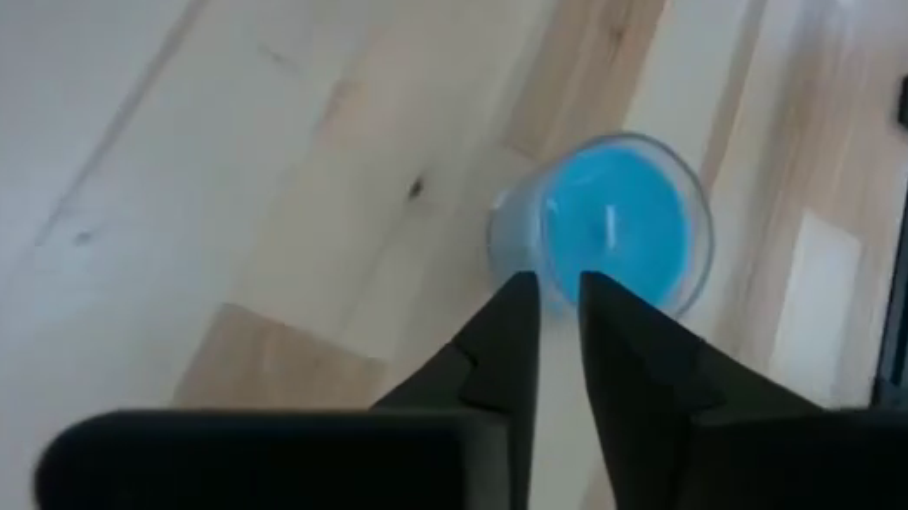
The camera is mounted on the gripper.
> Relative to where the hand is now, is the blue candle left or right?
right
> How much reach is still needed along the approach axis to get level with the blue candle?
0.043 m
